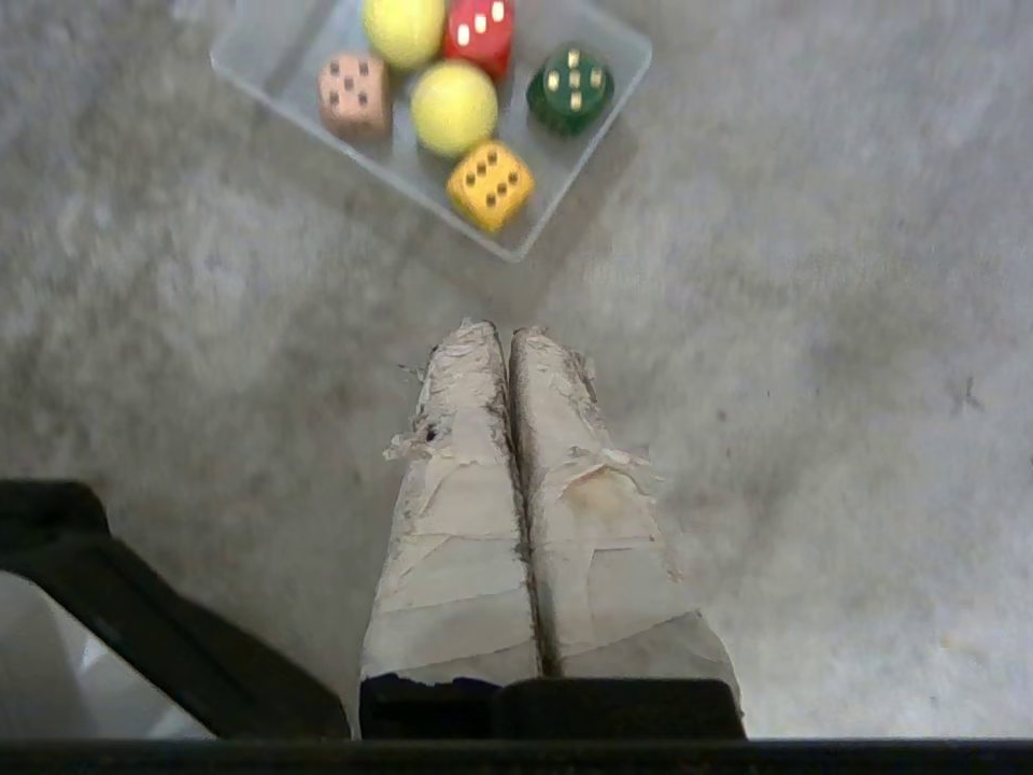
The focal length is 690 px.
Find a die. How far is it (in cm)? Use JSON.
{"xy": [492, 179], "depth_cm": 50.2}
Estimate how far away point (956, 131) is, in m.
0.543
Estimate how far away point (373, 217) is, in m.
0.559
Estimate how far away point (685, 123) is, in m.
0.549
